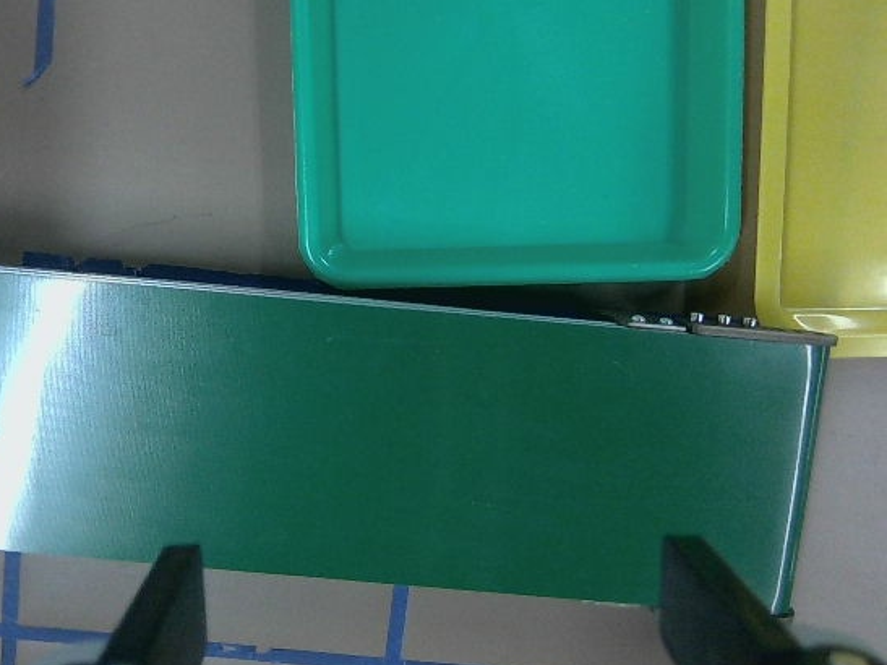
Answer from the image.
Where does the green tray at x=518, y=62 sit laterally compared with the fingertips, in m?
=> 0.073 m to the right
Teleop check — nudging the hand 0.19 m forward, would it still be short of the green tray at x=518, y=62?
=> yes
Is it an upward or downward move in the gripper's image to point at the green tray at x=518, y=62?
=> up
